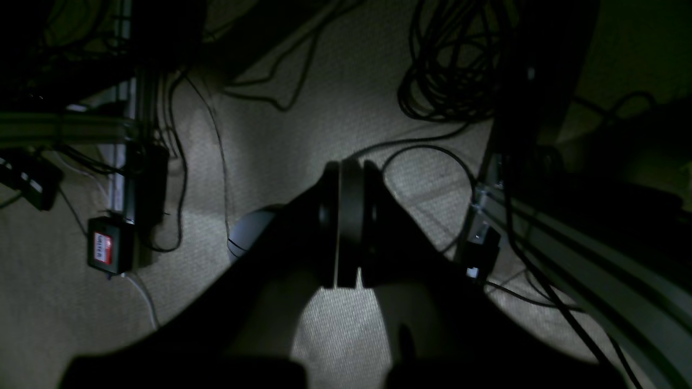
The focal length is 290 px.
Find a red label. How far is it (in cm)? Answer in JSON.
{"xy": [105, 249], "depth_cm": 66.9}
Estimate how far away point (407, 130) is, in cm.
56.1
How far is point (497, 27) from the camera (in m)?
0.500
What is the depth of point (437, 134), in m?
0.551
